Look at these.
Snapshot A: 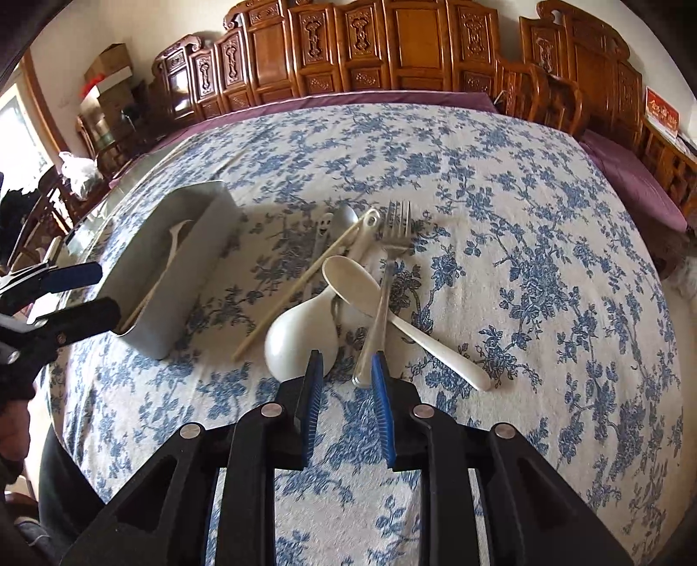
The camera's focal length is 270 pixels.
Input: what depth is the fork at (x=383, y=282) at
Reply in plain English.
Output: Around 21.1 cm.
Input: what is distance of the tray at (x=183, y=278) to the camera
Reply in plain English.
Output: Approximately 22.0 cm.
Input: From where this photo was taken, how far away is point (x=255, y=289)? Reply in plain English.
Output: Roughly 23.9 cm from the viewpoint.
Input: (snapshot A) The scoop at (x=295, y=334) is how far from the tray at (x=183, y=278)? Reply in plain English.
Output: Estimated: 13.5 cm.
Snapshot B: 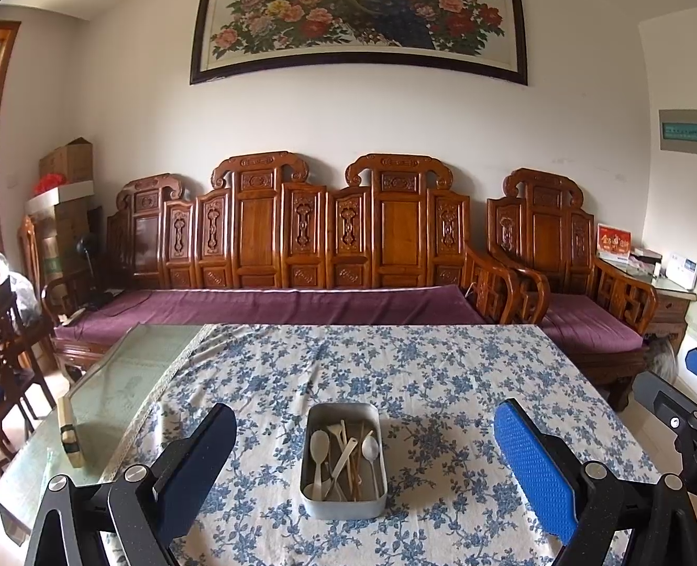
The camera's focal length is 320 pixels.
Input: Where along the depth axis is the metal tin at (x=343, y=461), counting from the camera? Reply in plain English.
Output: The camera is 44.6 cm from the metal tin at (x=343, y=461).
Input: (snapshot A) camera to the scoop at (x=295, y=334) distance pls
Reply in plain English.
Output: Approximately 17.7 cm.
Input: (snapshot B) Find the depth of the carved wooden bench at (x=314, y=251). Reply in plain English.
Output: Depth: 154.4 cm.
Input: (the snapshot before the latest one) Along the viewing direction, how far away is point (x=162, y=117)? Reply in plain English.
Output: Estimated at 121.2 cm.
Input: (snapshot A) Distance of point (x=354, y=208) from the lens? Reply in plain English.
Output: The depth is 27.9 cm.
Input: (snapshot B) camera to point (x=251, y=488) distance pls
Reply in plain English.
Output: I'd estimate 41.2 cm.
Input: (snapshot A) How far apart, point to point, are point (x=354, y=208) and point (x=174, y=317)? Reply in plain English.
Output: Roughly 21.4 cm.
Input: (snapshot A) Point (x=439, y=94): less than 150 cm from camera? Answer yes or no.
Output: Yes
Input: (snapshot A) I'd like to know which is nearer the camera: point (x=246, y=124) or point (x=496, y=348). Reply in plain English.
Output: It looks like point (x=496, y=348) is nearer.
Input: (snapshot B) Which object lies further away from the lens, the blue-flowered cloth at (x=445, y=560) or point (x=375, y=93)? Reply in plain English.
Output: It would be point (x=375, y=93).
